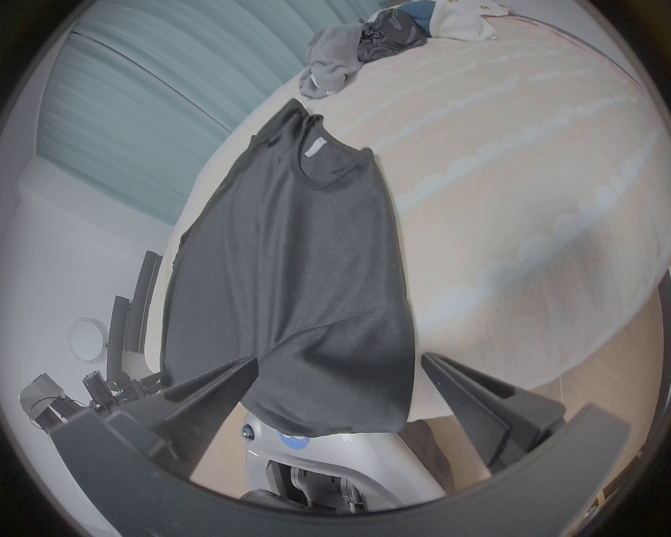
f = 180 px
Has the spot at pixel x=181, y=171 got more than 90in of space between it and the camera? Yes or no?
no
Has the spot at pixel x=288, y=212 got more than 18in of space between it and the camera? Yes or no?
no
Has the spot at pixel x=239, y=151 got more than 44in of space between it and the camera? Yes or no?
no
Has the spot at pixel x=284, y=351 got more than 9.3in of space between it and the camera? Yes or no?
no
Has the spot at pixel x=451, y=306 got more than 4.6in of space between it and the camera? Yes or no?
no
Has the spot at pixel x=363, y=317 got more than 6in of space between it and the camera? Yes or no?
no
